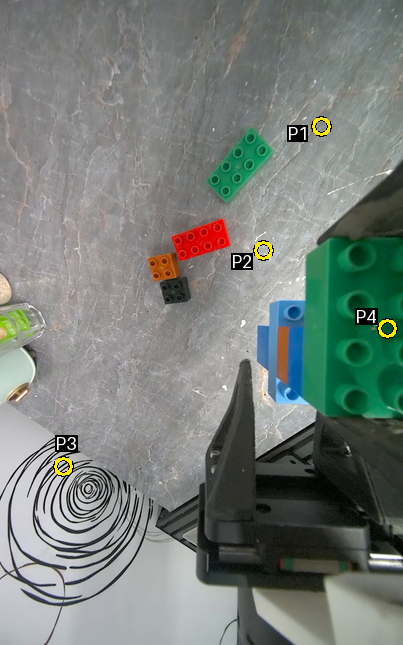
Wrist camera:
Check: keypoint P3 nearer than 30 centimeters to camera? No.
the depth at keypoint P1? 23.1 centimeters.
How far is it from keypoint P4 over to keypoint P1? 26.4 centimeters
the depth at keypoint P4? The depth is 7.9 centimeters.
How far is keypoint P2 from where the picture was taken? That's 28.5 centimeters.
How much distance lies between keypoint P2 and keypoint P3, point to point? That's roughly 63.4 centimeters.
